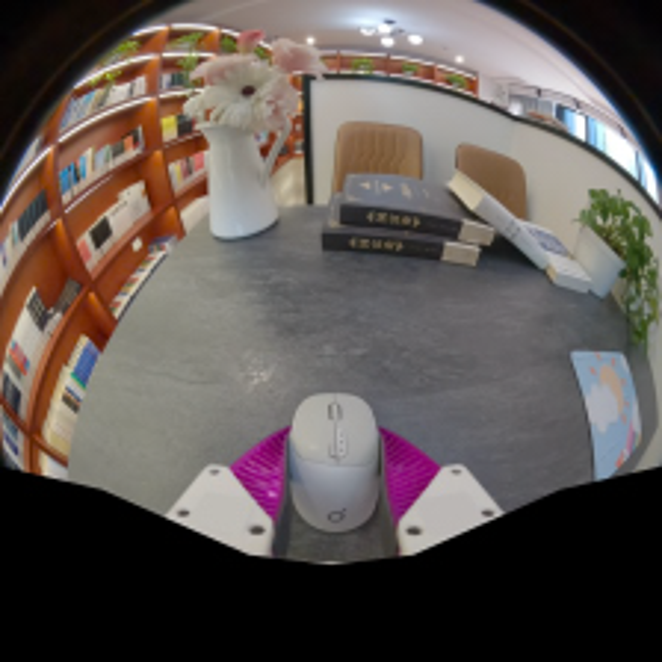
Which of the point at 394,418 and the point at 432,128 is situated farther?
the point at 432,128

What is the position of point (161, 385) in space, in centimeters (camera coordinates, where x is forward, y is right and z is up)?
(21.6, -17.3, -5.6)

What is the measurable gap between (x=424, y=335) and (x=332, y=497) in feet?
0.618

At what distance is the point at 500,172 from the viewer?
734mm

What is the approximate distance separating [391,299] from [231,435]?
219 mm

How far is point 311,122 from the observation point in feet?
3.202

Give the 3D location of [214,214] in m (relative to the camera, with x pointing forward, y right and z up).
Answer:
(0.366, -0.195, 0.192)

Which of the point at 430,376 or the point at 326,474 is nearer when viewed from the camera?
the point at 326,474

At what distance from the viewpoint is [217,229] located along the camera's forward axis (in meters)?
0.380

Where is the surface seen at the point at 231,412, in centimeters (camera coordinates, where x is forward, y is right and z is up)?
(20.3, -8.6, -7.1)

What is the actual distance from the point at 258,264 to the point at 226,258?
6.2cm

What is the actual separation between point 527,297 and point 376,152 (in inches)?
40.10

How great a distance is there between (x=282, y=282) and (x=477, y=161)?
3.128ft

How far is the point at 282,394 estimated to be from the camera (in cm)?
21.6

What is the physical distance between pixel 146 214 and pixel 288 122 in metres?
1.544

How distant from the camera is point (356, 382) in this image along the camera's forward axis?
223 mm

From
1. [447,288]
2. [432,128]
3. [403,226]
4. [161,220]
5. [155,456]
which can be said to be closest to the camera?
[155,456]

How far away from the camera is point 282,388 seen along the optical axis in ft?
0.721

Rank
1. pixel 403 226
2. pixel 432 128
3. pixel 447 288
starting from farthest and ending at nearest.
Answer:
1. pixel 432 128
2. pixel 403 226
3. pixel 447 288

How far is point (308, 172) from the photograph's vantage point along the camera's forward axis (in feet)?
3.928

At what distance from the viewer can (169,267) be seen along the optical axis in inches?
13.80

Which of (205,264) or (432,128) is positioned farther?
(432,128)

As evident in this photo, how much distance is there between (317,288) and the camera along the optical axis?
30.4cm
